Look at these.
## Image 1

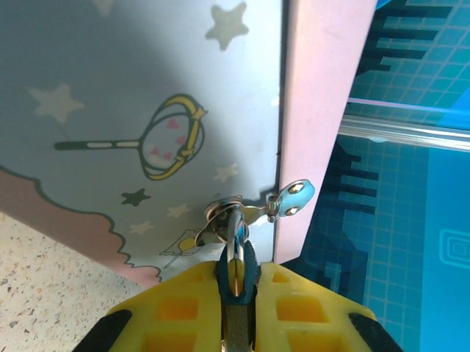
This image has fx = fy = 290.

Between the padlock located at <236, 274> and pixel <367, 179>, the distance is 706 mm.
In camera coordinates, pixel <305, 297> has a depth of 69 mm.
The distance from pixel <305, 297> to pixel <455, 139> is 796 mm.
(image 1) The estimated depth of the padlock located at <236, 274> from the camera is 70 mm.
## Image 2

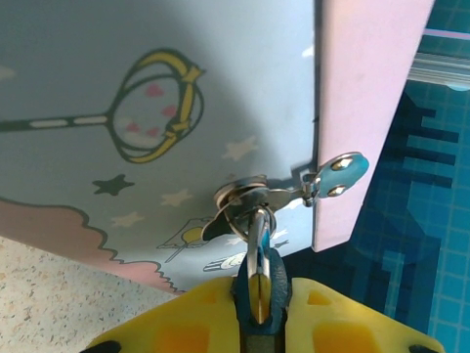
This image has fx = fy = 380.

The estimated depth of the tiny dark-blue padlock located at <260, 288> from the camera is 70 mm.
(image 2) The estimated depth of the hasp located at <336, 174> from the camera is 77 mm.
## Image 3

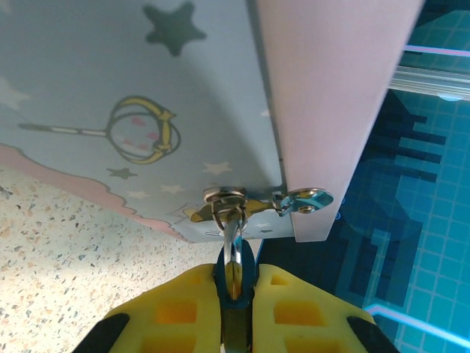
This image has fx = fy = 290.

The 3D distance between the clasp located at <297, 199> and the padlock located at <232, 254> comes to 22 mm.
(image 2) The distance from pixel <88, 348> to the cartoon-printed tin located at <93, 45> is 49 mm.
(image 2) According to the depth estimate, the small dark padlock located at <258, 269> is 71 mm from the camera.
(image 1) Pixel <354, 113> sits 717 mm from the camera.
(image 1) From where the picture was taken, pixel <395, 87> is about 602 mm away.
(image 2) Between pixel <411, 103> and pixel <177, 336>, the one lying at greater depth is pixel <411, 103>.
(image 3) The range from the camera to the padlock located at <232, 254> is 72 mm.
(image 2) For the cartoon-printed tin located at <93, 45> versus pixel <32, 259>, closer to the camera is the cartoon-printed tin located at <93, 45>.
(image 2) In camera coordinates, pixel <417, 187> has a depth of 653 mm.
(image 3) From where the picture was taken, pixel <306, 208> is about 80 mm away.
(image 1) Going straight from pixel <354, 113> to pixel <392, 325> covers 486 mm.
